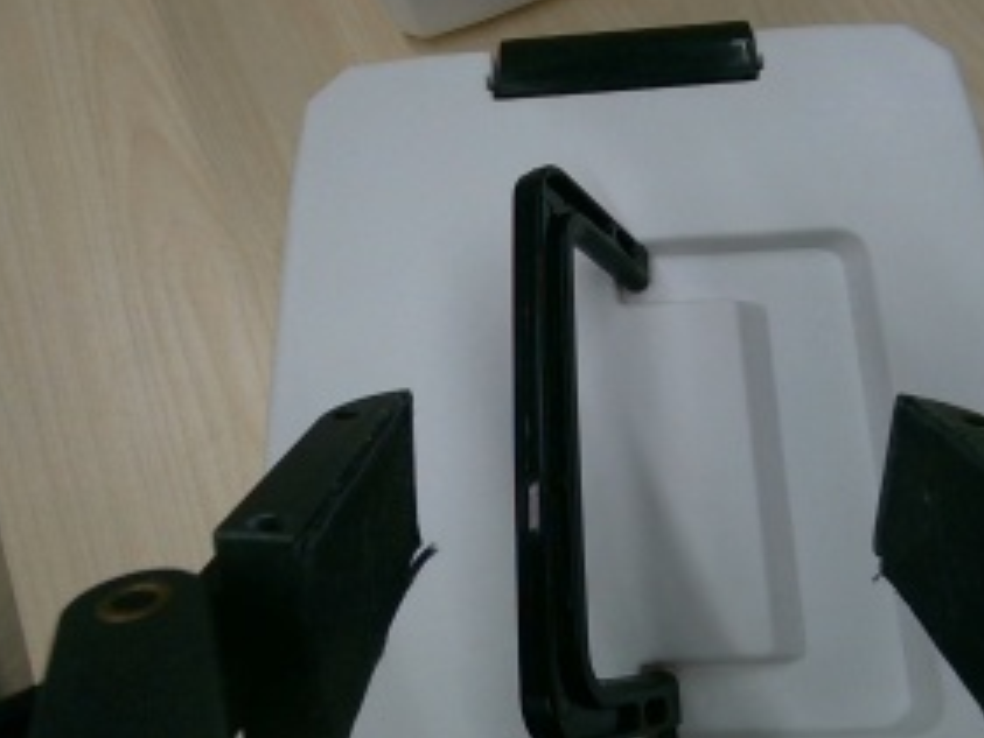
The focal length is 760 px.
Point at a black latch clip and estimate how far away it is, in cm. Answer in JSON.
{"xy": [625, 57], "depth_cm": 19.8}
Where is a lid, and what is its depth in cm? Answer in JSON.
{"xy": [884, 176], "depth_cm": 18.4}
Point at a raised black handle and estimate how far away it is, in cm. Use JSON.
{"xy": [541, 456], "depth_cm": 12.6}
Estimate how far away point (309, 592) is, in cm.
7.1
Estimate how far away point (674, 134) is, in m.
0.192
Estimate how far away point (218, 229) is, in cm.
22.5
